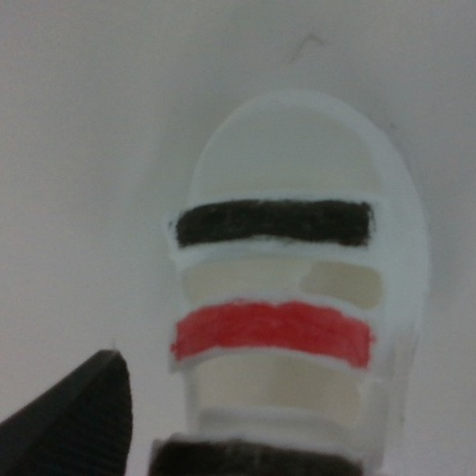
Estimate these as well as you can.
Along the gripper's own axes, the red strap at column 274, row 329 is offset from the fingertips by 0.7cm left, 1.0cm up and 0.9cm forward.
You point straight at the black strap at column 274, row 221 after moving 0.7cm left and 2.8cm up.
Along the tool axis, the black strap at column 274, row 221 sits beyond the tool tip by 2.6cm.
